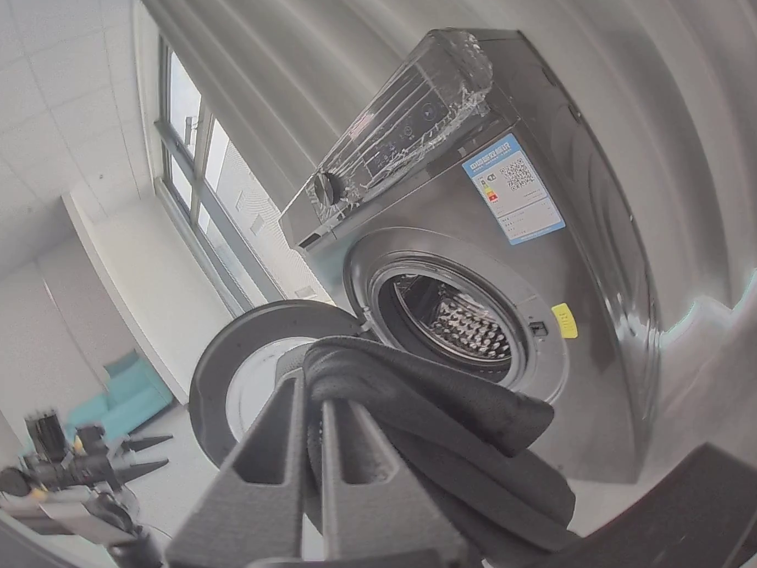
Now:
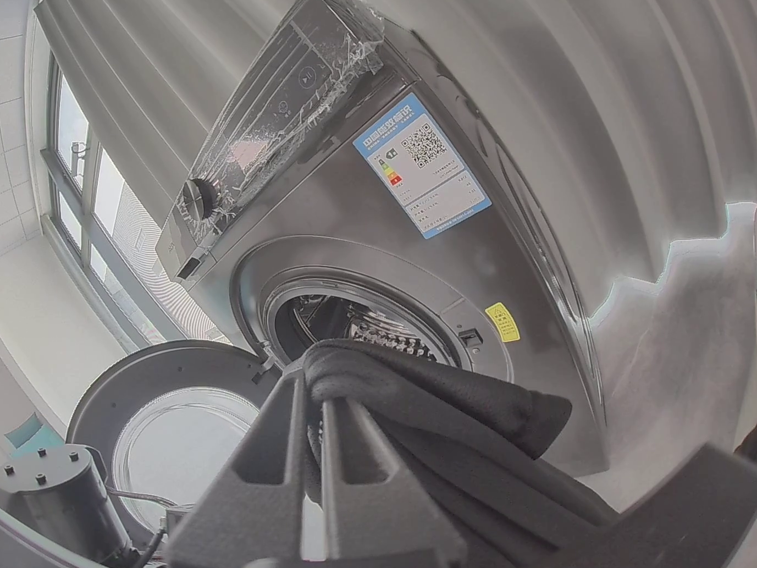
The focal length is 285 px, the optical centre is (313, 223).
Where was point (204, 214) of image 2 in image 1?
[332, 201]
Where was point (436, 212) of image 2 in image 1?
[521, 226]
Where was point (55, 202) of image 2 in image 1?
[167, 167]
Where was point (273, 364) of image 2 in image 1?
[370, 327]
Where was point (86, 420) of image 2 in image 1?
[214, 357]
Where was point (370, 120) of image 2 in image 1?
[477, 150]
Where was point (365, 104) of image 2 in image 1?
[474, 138]
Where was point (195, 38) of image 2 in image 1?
[307, 27]
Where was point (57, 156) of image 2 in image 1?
[170, 127]
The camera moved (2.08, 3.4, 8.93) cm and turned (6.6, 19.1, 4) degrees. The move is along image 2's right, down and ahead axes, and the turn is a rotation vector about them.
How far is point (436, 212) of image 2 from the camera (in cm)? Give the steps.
Match in image 1: (521, 226)
Lens distortion: too large to triangulate
Depth by eye ≈ 23.1 cm
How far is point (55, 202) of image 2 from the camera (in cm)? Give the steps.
Match in image 1: (167, 167)
Lens distortion: too large to triangulate
Depth by eye ≈ 277.0 cm
